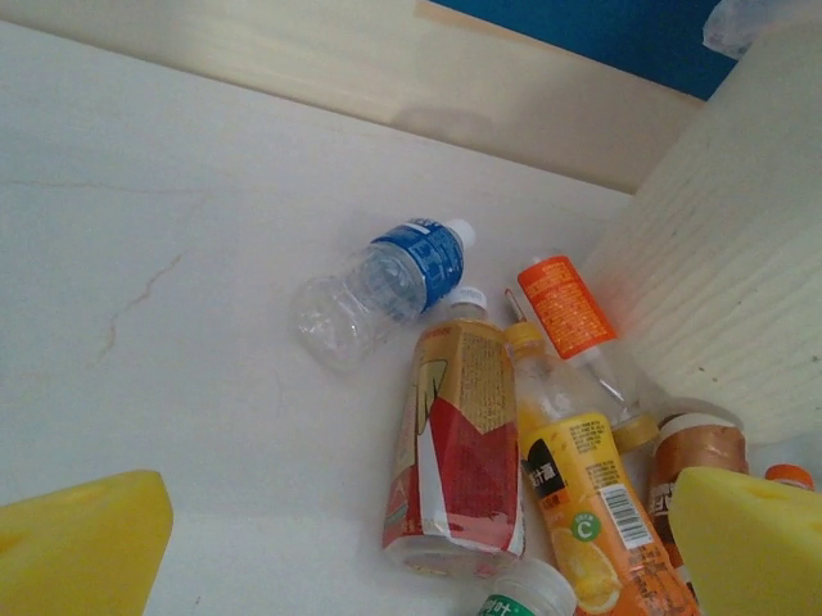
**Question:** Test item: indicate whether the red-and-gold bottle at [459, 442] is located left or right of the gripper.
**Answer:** Right.

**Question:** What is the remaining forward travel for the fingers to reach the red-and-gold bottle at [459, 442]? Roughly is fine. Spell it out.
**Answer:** Fourteen centimetres.

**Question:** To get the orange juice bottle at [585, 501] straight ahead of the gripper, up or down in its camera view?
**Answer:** Down.

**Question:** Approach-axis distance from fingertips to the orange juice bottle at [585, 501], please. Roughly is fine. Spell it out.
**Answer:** Fourteen centimetres.

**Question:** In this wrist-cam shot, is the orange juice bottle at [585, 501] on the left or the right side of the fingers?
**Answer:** Right.

